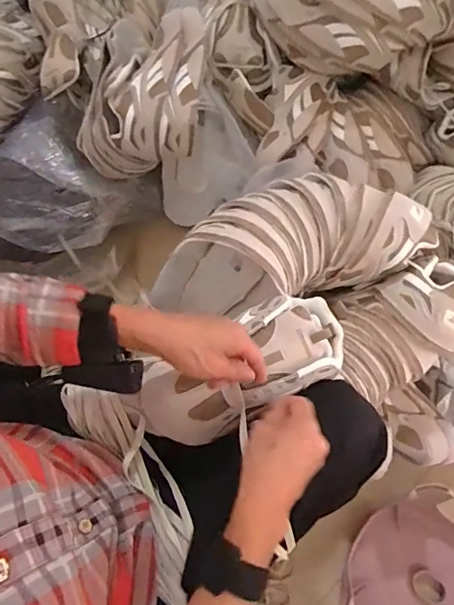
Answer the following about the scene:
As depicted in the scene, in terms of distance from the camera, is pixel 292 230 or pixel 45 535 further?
pixel 292 230

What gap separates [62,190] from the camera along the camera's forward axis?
88.4 cm

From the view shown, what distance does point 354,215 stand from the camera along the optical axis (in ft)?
2.087

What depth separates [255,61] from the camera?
0.896m

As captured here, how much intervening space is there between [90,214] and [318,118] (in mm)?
472

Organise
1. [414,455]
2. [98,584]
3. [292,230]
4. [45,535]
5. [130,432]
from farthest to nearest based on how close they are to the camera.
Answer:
[414,455] > [292,230] > [130,432] > [98,584] > [45,535]

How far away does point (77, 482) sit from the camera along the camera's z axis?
1.356 ft

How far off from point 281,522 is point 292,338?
0.195m

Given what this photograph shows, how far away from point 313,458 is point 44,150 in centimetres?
77.0

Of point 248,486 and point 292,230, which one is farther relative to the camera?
point 292,230

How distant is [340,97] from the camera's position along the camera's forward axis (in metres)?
0.890

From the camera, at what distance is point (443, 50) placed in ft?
2.944

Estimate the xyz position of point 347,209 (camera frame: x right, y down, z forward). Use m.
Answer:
(0.168, -0.129, 0.639)

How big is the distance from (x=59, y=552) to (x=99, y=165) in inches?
28.41

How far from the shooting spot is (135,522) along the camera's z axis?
16.56 inches

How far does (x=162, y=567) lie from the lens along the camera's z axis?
44.2 centimetres

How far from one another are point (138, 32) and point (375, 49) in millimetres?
420

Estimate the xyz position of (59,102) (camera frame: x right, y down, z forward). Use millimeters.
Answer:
(-330, -395, 909)

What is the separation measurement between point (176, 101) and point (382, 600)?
0.931 meters

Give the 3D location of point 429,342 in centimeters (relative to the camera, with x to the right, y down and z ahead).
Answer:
(27.8, 5.5, 63.4)

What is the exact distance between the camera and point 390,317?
0.635 metres

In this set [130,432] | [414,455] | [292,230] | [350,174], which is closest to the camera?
[130,432]

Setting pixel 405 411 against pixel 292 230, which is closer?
pixel 292 230
